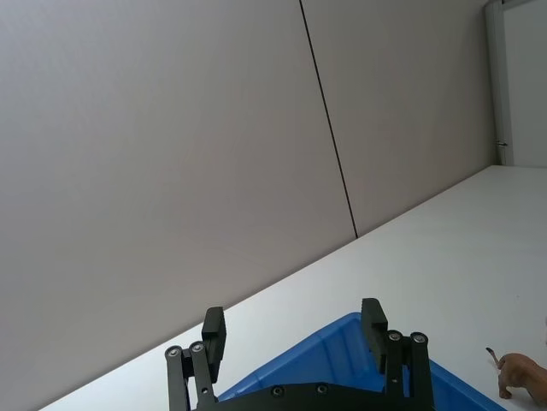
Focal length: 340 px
Q: Which is closest to the camera between the point at 302,109 and the point at 400,297?
A: the point at 400,297
Q: What's nearer the camera in this picture, the point at 174,32 or the point at 338,238?
A: the point at 174,32
Q: How far off is the point at 467,317 from whoever took this picture?
A: 0.393m
Q: How far away from the viewer does the point at 373,378 sit?
A: 0.347m
Q: If I'm looking through this camera, how far away is the point at 408,311?
A: 0.431m
Q: What's the length of the vector from the point at 373,378 to the point at 338,238?
A: 0.314m
Q: If you stretched a string from the point at 467,317 straight to the point at 400,297, how long would it be?
A: 0.087m
